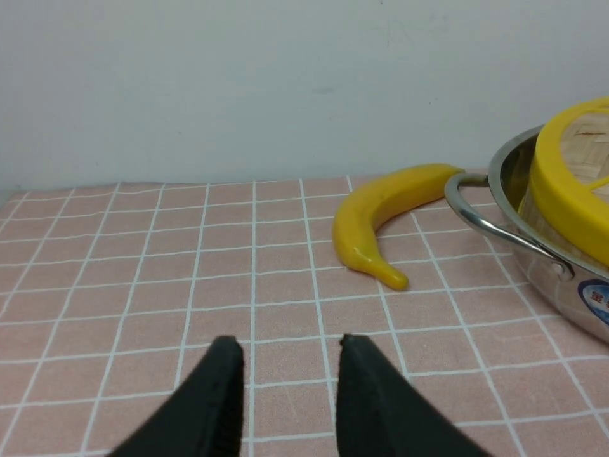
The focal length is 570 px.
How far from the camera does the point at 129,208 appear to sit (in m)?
0.54

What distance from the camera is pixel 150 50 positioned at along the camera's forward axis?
50.1 centimetres

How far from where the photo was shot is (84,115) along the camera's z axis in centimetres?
53.3

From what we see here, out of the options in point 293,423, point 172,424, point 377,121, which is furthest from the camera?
point 377,121

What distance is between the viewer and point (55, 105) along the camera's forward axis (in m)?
0.53

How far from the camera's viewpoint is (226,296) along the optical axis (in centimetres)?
42.0

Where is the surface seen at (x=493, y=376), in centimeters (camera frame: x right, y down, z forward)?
(11.2, 8.8, 34.4)

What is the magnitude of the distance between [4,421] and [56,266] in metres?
0.16

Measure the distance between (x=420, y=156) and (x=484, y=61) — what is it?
10.4 cm

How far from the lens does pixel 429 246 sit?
0.46 metres

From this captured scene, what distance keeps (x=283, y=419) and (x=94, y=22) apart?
0.37 metres

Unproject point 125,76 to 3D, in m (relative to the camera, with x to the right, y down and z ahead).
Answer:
(-0.162, -0.137, 0.513)

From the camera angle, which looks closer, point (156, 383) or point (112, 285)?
point (156, 383)

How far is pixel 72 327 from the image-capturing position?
0.40m

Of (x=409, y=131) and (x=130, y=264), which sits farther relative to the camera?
(x=409, y=131)

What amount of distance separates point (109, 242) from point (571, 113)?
0.38 metres

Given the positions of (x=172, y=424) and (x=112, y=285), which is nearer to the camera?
(x=172, y=424)

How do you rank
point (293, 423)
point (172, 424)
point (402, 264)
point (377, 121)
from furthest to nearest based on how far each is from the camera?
point (377, 121) > point (402, 264) > point (293, 423) > point (172, 424)

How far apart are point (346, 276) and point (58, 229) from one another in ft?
0.89

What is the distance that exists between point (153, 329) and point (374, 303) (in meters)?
0.16

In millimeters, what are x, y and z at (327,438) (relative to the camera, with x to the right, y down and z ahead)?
(12, 115, 313)

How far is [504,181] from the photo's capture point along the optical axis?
0.42 metres

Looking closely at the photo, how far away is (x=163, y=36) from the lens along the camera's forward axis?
19.51 inches
